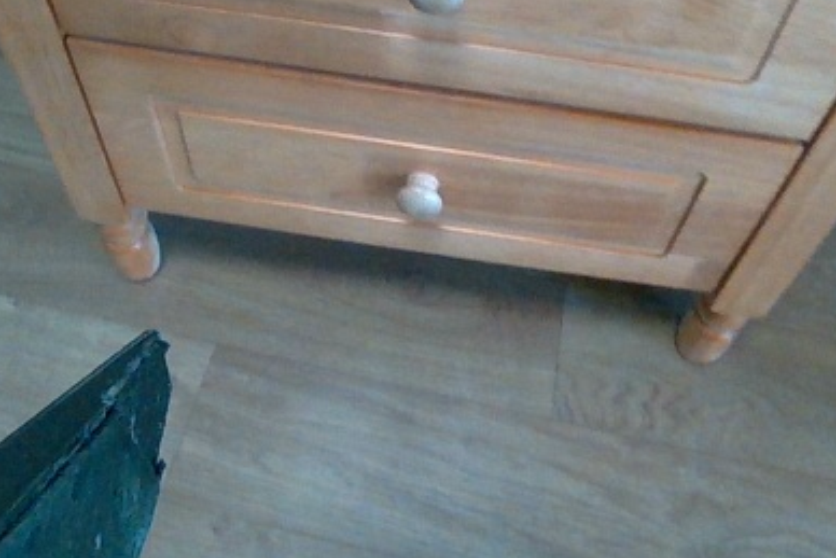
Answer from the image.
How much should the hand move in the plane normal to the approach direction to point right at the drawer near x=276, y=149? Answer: 0.096 m to the left, then 0.162 m down
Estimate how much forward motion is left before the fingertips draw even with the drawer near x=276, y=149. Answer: 0.336 m
